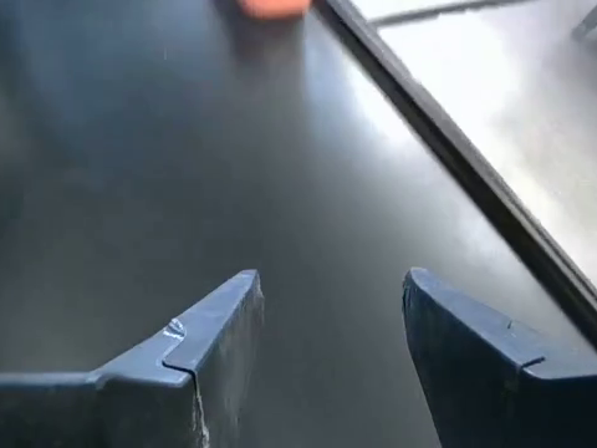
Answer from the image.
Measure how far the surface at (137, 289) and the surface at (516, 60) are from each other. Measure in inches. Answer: 98.9 inches
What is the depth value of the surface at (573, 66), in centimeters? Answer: 232.0 centimeters
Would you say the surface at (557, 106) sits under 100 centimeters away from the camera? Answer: No
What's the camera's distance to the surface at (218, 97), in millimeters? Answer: 402 millimeters
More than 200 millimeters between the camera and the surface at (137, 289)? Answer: Yes
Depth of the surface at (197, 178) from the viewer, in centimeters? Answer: 35.2 centimeters
